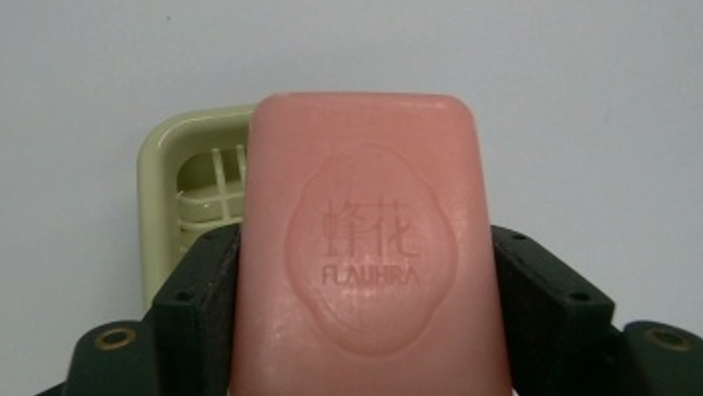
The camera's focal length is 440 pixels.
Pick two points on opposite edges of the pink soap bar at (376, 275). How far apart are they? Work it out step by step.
Real size ≈ 4.9 cm
Edge pixels: (240, 275), (495, 275)
Size in the image = 495 − 240 = 255 px
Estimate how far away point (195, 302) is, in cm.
6.9
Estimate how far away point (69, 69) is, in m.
0.192
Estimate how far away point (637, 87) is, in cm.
20.8
